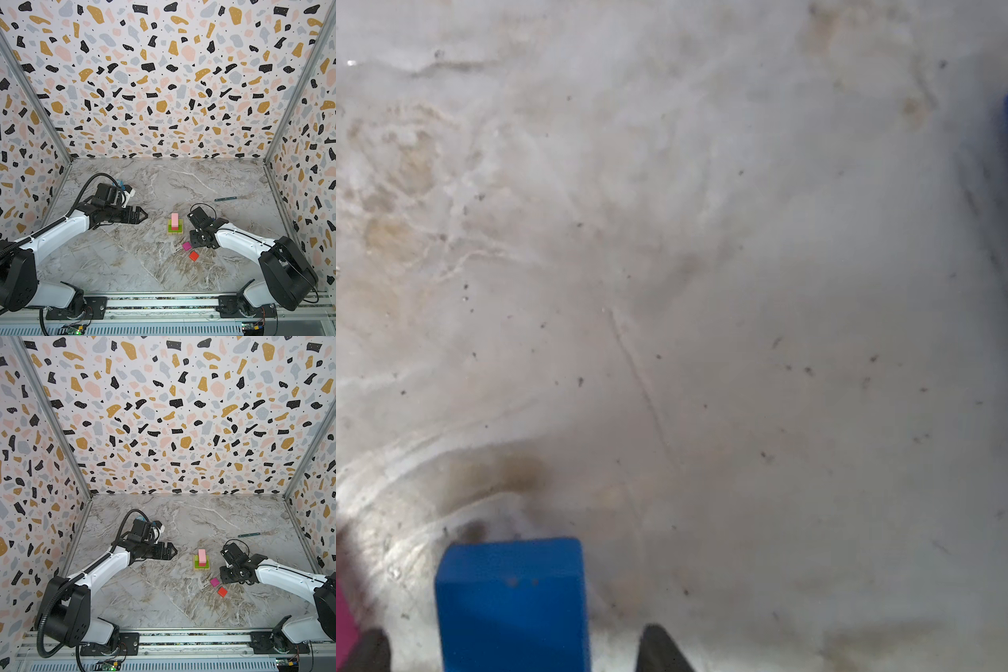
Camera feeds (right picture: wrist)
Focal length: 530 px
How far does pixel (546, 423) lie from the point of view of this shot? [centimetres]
11.1 centimetres

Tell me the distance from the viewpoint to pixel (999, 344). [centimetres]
13.0 centimetres

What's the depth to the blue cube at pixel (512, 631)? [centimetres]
9.6 centimetres

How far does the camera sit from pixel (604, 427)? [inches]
4.5 inches

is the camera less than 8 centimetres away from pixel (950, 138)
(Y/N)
N

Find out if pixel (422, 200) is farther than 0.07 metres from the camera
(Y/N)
Y

